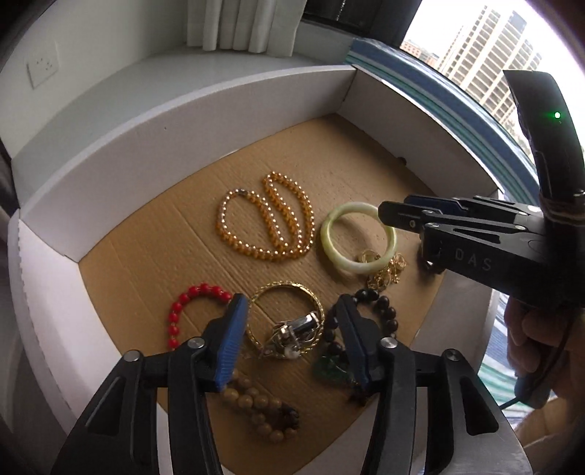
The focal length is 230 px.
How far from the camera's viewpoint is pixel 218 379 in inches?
2.53

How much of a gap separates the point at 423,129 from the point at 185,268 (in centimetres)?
35.8

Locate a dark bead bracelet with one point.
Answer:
[384,314]

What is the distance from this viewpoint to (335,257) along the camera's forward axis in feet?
0.691

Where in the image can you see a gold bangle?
[281,287]

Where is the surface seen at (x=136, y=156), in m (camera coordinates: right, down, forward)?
(-0.132, -0.073, 0.150)

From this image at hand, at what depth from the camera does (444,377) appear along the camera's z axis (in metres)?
0.054

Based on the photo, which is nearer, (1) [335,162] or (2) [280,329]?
(2) [280,329]

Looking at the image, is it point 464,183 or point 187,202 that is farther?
point 464,183

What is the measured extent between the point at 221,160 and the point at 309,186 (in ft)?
0.350

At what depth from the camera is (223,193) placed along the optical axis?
0.734ft

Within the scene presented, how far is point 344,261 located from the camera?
0.684 ft

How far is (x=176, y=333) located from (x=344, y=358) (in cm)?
14.3

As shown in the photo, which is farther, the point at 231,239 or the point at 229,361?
the point at 231,239

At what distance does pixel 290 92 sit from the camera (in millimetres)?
232

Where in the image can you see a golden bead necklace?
[270, 219]

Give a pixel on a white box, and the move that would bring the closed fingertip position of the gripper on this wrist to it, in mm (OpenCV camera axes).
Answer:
(182, 121), offset (-94, -141, 30)

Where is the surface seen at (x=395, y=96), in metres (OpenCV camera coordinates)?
(0.158, -0.221, 0.263)

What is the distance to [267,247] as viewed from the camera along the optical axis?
0.683 ft

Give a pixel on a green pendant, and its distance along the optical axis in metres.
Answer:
(329, 369), 0.168 metres

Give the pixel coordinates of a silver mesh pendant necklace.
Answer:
[298,327]

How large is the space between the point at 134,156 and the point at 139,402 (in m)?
0.181

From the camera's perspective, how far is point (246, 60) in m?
0.428
